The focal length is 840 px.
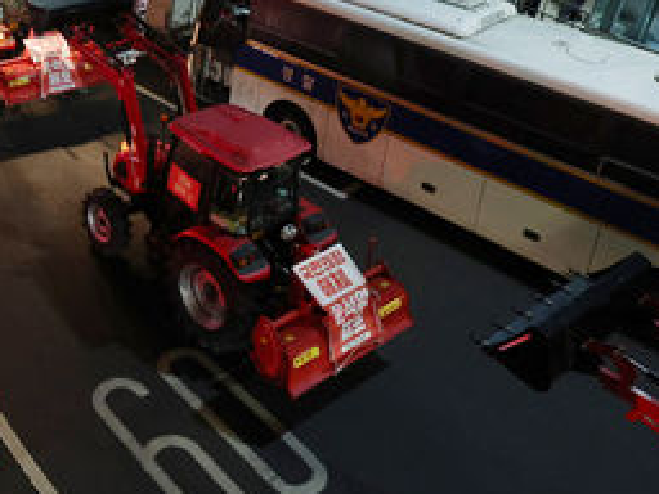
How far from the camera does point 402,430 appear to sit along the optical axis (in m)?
10.5

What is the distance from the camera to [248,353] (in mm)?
10915

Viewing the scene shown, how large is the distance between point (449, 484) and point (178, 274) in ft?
12.7

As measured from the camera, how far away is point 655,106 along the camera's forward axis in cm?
1156

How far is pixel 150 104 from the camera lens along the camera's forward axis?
16574 mm

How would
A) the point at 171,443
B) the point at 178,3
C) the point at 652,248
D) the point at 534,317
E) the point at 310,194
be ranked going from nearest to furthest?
1. the point at 534,317
2. the point at 171,443
3. the point at 652,248
4. the point at 310,194
5. the point at 178,3

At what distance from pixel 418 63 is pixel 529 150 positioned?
2.11 meters

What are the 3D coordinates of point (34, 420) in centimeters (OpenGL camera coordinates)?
(-339, -198, -955)

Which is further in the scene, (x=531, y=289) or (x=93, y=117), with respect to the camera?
(x=93, y=117)

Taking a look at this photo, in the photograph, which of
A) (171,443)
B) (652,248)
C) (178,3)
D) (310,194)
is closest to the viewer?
(171,443)

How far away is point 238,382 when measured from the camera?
34.9 ft

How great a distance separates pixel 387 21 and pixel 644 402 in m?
7.54

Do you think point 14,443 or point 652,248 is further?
point 652,248

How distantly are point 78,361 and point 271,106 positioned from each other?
676 centimetres

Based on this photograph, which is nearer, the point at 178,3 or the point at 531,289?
the point at 531,289

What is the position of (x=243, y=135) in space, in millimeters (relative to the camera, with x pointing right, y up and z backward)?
(-1064, 1363, -10079)

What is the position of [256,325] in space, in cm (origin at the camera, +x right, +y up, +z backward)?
(-88, -87, -982)

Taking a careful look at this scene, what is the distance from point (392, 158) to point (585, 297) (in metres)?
5.76

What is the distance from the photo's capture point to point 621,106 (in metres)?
11.6

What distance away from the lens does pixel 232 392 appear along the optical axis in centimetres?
1047

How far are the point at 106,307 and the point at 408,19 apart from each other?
638 cm

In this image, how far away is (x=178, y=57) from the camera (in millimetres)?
11638

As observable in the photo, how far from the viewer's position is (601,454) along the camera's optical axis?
10.8 metres
